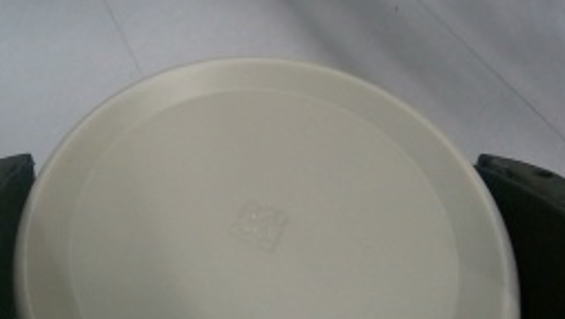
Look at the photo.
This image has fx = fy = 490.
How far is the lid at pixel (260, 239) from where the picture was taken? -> 7.7 cm
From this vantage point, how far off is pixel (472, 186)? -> 8.6 cm
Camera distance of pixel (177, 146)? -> 8.2 cm
